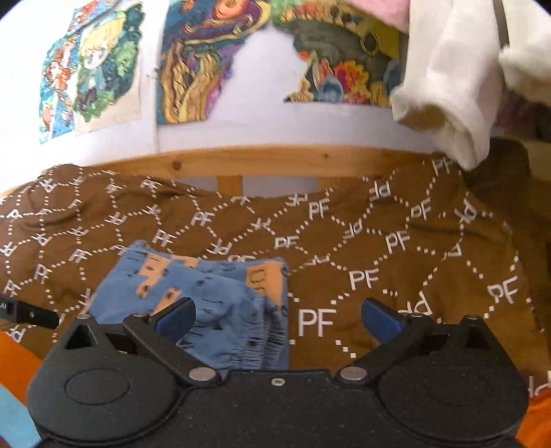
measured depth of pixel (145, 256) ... 28.2 centimeters
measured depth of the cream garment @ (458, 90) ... 15.3 centimeters
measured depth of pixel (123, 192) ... 40.2 centimeters
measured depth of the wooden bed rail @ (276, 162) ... 45.1 centimeters
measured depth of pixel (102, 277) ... 29.0 centimeters
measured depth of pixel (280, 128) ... 49.1 centimeters
